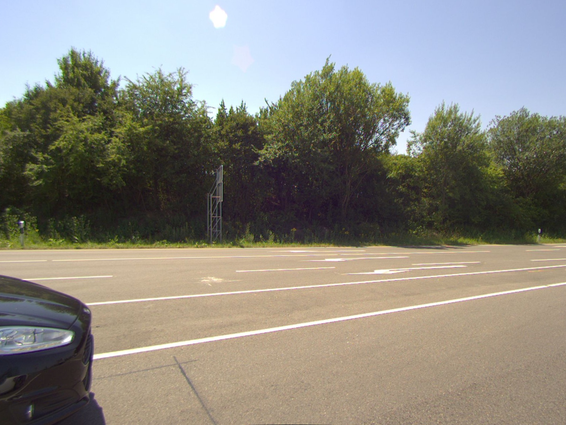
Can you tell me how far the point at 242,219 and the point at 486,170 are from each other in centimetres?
2155

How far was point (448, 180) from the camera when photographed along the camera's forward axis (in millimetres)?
28597

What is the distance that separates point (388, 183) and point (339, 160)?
4.35 m

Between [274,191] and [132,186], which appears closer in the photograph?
[132,186]

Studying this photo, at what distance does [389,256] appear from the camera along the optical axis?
12949mm

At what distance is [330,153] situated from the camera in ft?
86.8

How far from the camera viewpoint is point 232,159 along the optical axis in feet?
76.2

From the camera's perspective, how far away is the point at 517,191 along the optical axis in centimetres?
3695

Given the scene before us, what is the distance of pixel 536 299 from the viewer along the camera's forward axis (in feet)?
20.7

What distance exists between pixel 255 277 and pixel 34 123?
61.7 ft

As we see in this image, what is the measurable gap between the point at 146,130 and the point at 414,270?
16.1m

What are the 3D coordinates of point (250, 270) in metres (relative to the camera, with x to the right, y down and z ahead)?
(-0.88, 1.50, 9.41)

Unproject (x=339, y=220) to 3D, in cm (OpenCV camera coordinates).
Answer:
(420, 56, 2565)

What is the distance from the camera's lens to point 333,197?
26.3 metres

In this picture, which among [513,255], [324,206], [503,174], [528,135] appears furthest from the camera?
[503,174]

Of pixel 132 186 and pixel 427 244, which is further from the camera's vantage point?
pixel 132 186

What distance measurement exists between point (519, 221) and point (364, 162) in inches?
685

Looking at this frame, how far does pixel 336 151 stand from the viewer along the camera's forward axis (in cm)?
2487

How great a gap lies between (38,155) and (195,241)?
9.28 meters

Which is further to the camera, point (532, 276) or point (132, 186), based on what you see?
point (132, 186)

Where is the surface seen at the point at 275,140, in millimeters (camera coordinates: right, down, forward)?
(-509, -4500, 22655)

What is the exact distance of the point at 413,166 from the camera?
28.6 meters

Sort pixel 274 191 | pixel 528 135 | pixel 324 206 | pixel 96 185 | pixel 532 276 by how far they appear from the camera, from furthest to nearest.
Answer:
pixel 528 135 → pixel 324 206 → pixel 274 191 → pixel 96 185 → pixel 532 276
